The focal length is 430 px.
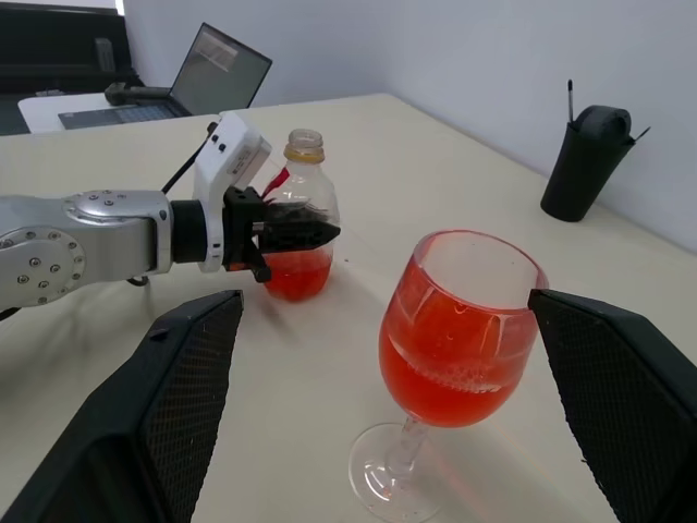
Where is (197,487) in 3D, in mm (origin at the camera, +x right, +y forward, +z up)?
(-26, 75, -40)

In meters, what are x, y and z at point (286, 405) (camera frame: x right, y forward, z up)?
(-0.040, 0.307, -0.103)

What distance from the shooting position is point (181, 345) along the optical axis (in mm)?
71

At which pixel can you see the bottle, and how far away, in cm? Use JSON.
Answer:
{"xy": [298, 277], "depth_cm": 37.3}

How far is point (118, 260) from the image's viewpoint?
0.925ft

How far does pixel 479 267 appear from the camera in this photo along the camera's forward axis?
0.192m

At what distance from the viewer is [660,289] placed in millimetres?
486

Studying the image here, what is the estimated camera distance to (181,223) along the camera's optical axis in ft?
0.994

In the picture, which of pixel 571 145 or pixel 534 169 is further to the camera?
pixel 534 169

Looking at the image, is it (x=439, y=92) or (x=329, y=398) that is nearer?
(x=329, y=398)

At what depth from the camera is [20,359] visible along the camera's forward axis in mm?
307

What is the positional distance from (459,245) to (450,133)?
65.7 centimetres

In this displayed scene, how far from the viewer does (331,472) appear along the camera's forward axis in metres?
0.273

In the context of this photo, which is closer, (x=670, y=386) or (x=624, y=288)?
(x=670, y=386)

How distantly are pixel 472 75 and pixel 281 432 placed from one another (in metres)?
0.696

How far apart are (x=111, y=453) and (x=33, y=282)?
0.245 metres

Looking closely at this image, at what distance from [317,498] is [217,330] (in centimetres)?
21.8

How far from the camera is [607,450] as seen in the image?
7.4cm
